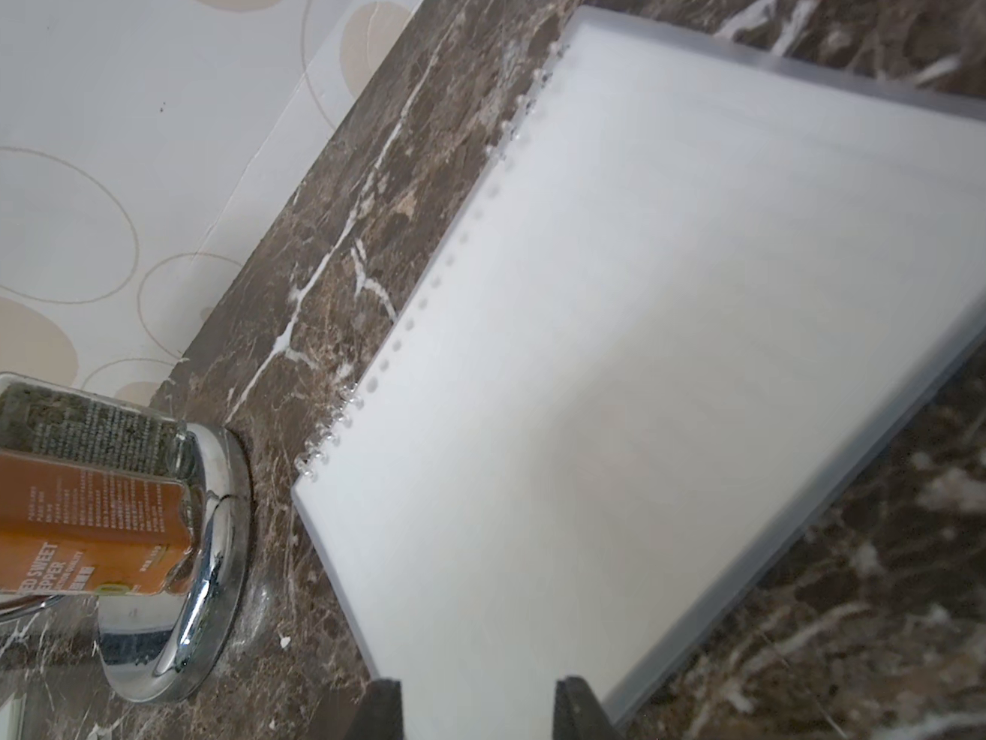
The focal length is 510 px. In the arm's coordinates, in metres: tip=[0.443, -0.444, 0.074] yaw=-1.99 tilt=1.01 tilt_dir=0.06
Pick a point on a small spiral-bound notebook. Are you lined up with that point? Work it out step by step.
Small spiral-bound notebook: at (744, 236)
Spot straight below the gripper: (591, 685)
Offset right in the picture ~ 0.057 m
Offset up in the picture ~ 0.104 m
Picture right, in the arm's axes = (cos(yaw), sin(yaw)) = (cos(-1.99), sin(-1.99)) = (-0.407, -0.913)
Picture up, in the arm's axes = (-sin(yaw), cos(yaw)) = (0.913, -0.407)
Move = offset right * picture right + offset up * picture up = 0.057 * (-0.407, -0.913) + 0.104 * (0.913, -0.407) = (0.072, -0.094) m
Goal = tip + move = (0.443, -0.444) + (0.072, -0.094) = (0.515, -0.538) m
Length of the move = sqrt(0.072**2 + (-0.094)**2) = 0.118 m
Lined up (within 0.02 m)? 0.118 >= 0.02, so no
